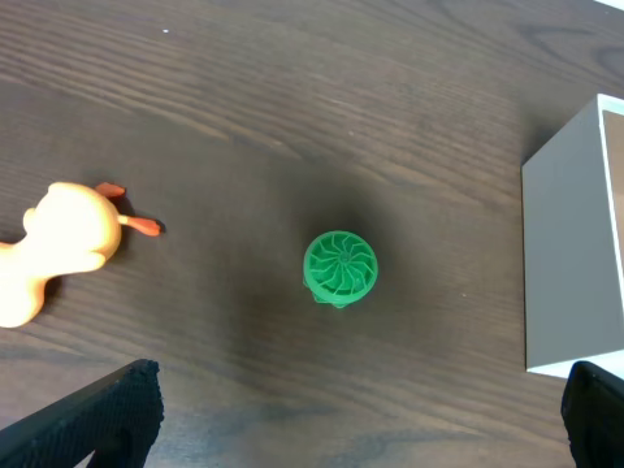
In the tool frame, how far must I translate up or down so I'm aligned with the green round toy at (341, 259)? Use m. Shift 0.071 m down.
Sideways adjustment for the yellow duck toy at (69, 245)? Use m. 0.169 m to the left.
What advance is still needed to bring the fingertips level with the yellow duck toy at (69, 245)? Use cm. 14.8 cm along the approach axis.
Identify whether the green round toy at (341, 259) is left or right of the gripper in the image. I'd say left.
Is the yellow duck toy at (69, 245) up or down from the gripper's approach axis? Shift down.
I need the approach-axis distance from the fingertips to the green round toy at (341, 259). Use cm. 18.2 cm.
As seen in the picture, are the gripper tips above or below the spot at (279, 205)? The gripper tips appear below the spot at (279, 205) in the picture.
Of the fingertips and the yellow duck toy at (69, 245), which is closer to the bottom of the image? The fingertips are closer to the bottom edge than the yellow duck toy at (69, 245).
